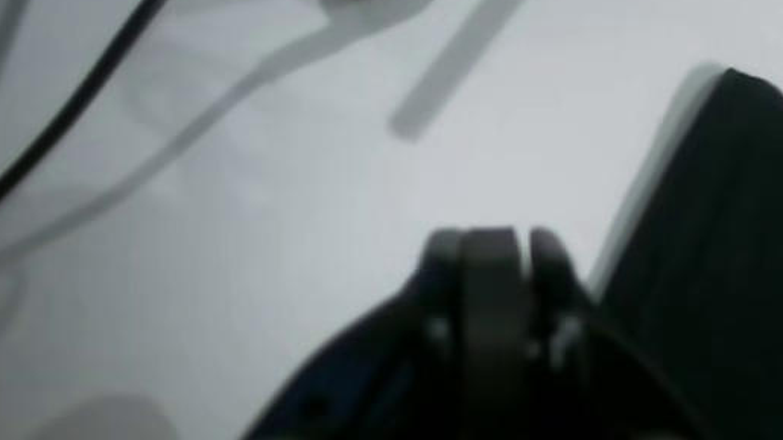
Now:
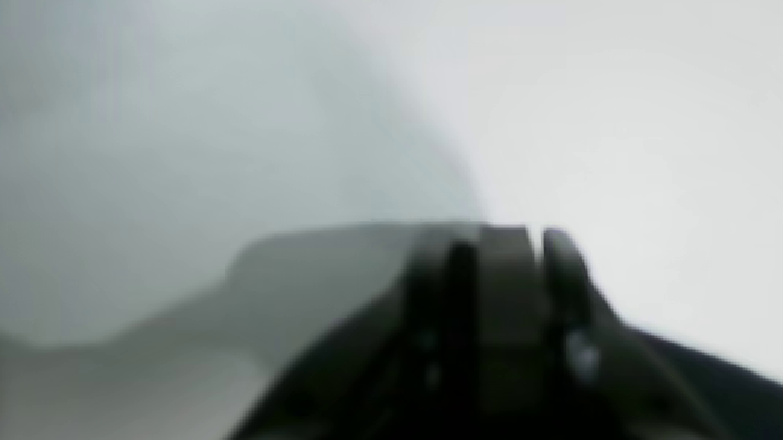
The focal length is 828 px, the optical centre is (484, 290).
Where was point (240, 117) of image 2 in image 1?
[706, 45]
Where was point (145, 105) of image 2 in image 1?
[671, 36]
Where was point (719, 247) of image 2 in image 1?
out of view
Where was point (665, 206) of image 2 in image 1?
out of view
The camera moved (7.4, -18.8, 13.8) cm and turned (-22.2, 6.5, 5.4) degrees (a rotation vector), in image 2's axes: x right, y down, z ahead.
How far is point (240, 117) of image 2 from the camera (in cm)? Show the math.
Same point in image 1: (706, 45)
Lens distortion: small
With the camera's turn undone = (706, 45) rotated by (22.2, -6.5, -5.4) degrees = (600, -381)
Shift in y = -381 - 117 = -498 px
Pixels from centre = -381 - 290 = -671 px
Depth = (focal length × move down - pixels from centre × move ahead) / shift = (828 × (-18.8) - (-671) × 13.8) / (-498) = (-15566.4 - (-9259.8)) / (-498) = -6306.6 / (-498) = 12.7 cm
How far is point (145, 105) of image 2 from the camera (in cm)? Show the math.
Same point in image 1: (671, 36)
Lens distortion: small
With the camera's turn undone = (671, 36) rotated by (22.2, -6.5, -5.4) degrees = (558, -393)
Shift in y = -393 - 105 = -498 px
Pixels from centre = -393 - 290 = -683 px
Depth = (focal length × move down - pixels from centre × move ahead) / shift = (828 × (-18.8) - (-683) × 13.8) / (-498) = (-15566.4 - (-9425.4)) / (-498) = -6141 / (-498) = 12.3 cm
